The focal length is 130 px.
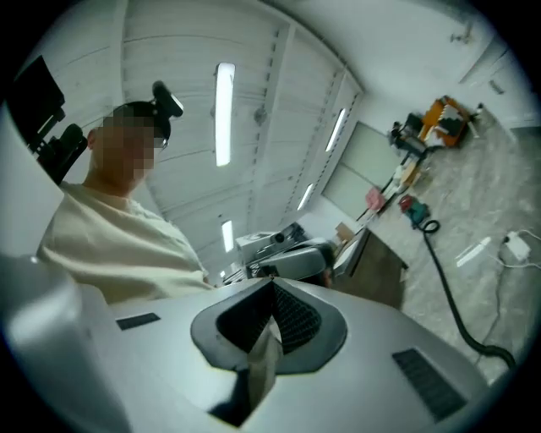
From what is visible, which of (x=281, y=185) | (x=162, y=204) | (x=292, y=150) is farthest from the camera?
(x=281, y=185)

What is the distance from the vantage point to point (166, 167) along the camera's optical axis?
4.574 ft

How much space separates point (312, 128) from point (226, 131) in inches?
100.19

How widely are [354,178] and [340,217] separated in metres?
1.92

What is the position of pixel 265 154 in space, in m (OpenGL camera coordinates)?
(-0.126, 1.130, -2.184)

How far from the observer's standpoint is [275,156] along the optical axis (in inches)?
107.26

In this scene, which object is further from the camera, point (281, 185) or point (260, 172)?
point (281, 185)

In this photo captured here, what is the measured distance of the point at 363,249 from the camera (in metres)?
1.05

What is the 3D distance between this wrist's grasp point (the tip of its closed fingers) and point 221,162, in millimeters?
1757

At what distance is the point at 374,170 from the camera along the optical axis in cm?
384.9

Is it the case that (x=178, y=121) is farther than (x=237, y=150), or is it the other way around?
(x=237, y=150)

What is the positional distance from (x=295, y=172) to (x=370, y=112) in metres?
3.56

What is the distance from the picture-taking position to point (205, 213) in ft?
7.88

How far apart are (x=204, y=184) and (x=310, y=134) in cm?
290.1

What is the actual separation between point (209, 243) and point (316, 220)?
5437 mm

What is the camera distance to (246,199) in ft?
9.81

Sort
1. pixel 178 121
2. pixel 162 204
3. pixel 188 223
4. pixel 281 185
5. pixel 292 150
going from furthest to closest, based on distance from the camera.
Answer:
pixel 281 185
pixel 292 150
pixel 188 223
pixel 162 204
pixel 178 121

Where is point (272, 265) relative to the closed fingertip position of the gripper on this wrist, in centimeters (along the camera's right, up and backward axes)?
(0.8, -1.1, -5.5)

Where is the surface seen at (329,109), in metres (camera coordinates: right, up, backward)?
(1.428, 2.671, -2.477)

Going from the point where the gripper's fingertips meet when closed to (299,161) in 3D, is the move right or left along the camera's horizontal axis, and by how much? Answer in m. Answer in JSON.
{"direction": "right", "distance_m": 0.806}

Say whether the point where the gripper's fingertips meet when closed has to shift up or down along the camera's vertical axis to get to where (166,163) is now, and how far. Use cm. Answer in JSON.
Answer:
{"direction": "up", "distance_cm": 76.9}

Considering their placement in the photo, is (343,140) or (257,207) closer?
(257,207)

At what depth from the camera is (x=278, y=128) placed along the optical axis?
2.23m

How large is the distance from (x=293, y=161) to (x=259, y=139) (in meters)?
1.49

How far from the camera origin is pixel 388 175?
138.26 inches

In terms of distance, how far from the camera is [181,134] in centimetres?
126.7

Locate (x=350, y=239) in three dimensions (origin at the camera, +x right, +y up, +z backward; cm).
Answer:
(370.3, -109.8, -544.5)
